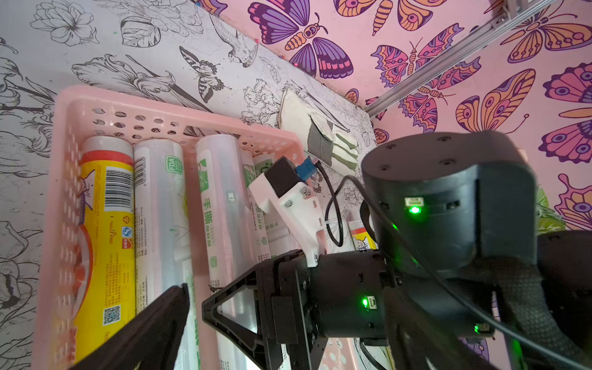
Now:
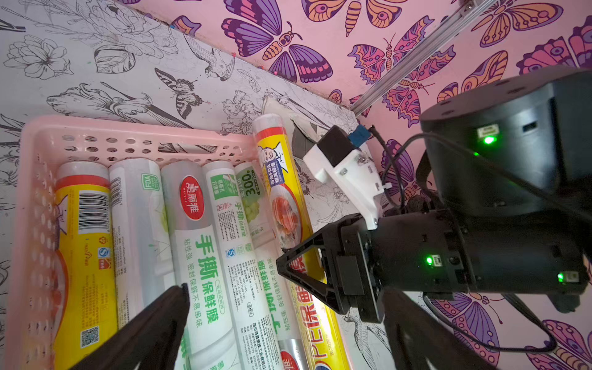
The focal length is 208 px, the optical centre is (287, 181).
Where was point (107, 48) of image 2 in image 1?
[134, 19]
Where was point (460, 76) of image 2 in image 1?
[482, 90]
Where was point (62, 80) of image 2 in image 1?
[87, 48]
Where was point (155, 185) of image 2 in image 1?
[178, 168]
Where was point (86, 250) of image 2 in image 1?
[111, 228]
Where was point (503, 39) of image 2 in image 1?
[533, 57]
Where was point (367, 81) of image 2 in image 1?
[385, 84]
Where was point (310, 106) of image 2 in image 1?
[328, 103]
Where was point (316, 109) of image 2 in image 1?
[332, 107]
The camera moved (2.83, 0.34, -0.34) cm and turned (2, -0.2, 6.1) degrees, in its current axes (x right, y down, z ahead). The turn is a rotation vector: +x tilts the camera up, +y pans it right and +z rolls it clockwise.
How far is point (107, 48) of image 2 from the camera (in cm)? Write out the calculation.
Same point in image 1: (134, 19)
Lens distortion: small, but non-square pixels can throw off triangulation
Depth by eye ~ 31.5 cm
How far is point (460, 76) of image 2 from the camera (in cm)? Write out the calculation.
Same point in image 1: (482, 90)
Lens distortion: small, but non-square pixels can throw off triangulation
Depth by eye ~ 56.6 cm
